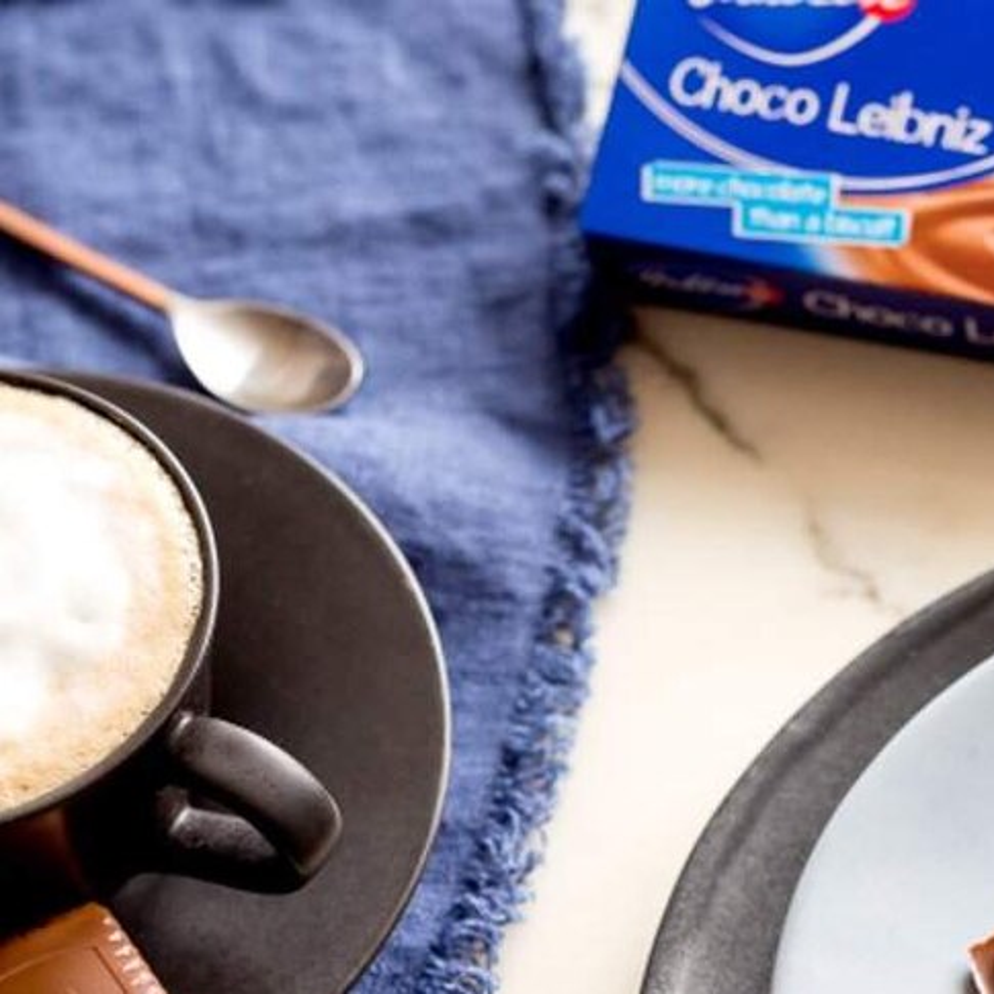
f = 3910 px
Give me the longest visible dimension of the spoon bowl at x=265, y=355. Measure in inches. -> roughly 1.6 in
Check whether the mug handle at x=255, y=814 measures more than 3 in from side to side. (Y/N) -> N
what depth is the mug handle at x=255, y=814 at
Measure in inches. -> roughly 25.2 in
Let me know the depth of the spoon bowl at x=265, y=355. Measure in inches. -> roughly 30.1 in
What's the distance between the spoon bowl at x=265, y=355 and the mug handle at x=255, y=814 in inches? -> roughly 5.8 in
